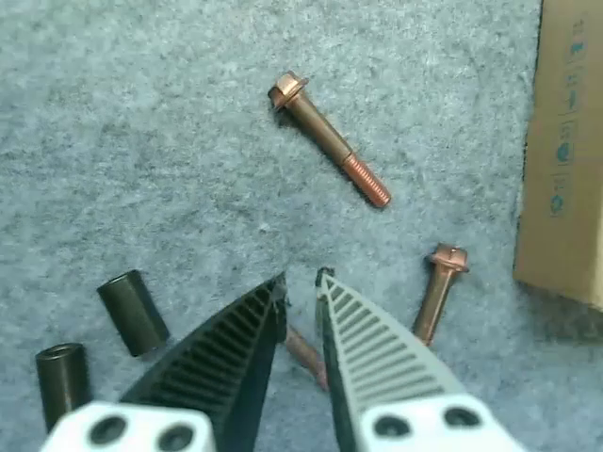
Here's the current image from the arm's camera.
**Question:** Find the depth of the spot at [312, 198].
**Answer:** 19.9 centimeters

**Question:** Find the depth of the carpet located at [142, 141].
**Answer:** 18.7 centimeters

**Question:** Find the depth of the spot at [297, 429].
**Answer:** 20.3 centimeters

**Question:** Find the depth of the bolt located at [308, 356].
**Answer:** 19.2 centimeters

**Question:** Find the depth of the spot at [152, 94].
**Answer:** 18.8 centimeters

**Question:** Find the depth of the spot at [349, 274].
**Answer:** 20.2 centimeters

